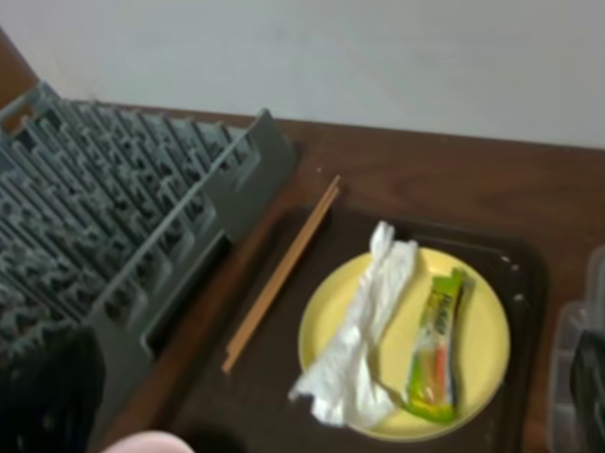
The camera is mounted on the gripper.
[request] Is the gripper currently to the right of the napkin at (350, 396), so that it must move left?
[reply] no
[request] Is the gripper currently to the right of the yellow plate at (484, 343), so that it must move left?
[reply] no
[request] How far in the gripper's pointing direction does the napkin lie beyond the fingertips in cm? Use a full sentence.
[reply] Along the tool axis, the napkin sits beyond the tool tip by 21.4cm.
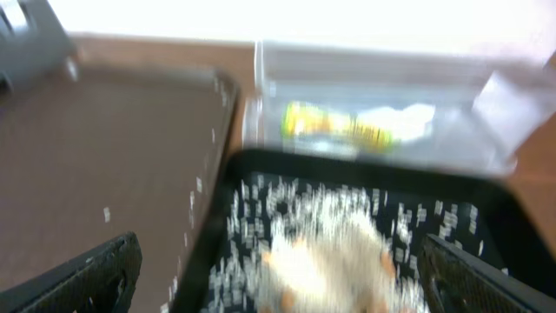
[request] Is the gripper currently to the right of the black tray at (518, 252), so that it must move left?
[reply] no
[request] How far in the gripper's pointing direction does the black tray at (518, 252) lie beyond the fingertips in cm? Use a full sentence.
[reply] Along the tool axis, the black tray at (518, 252) sits beyond the tool tip by 11.0cm.
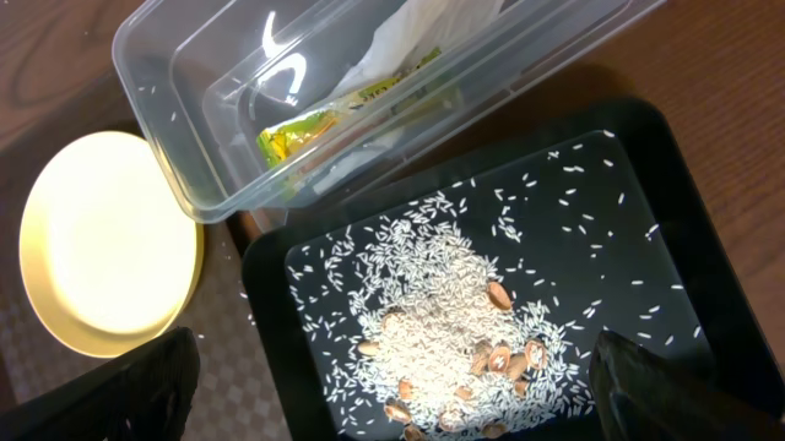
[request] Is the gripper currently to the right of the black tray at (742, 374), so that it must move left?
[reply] no
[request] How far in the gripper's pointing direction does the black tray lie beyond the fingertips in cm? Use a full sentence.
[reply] Along the tool axis, the black tray sits beyond the tool tip by 8.9cm.
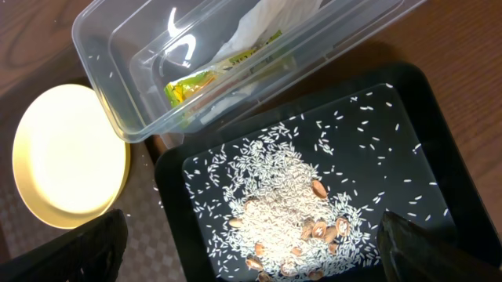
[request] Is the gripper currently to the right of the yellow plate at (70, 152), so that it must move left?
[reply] yes
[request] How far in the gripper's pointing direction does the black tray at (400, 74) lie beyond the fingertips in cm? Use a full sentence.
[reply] Along the tool axis, the black tray sits beyond the tool tip by 15.8cm.
